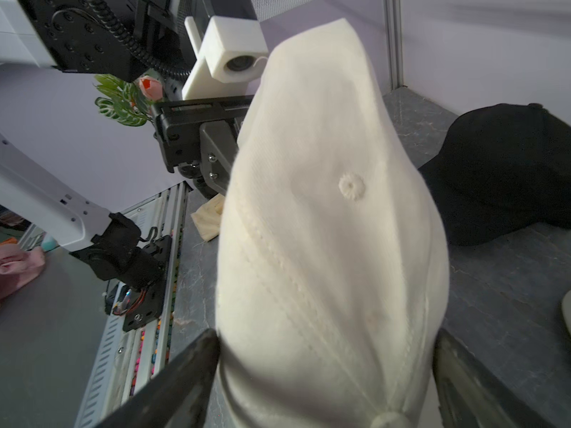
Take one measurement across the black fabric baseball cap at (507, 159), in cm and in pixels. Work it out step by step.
Real span ≈ 16.9 cm
Edges: (498, 104), (520, 228)
Span in the image = √((520 − 498)² + (228 − 104)²) = 126 px
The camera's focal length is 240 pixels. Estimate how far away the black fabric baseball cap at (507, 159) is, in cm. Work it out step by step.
Distance = focal length × real span ÷ span in the image = 240 × 16.9 ÷ 126 = 32.2 cm
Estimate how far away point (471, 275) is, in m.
0.34
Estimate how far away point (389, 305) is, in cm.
8.1
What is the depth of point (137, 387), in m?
0.37
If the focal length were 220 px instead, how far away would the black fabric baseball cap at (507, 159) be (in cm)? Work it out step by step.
Distance = focal length × real span ÷ span in the image = 220 × 16.9 ÷ 126 = 29.5 cm
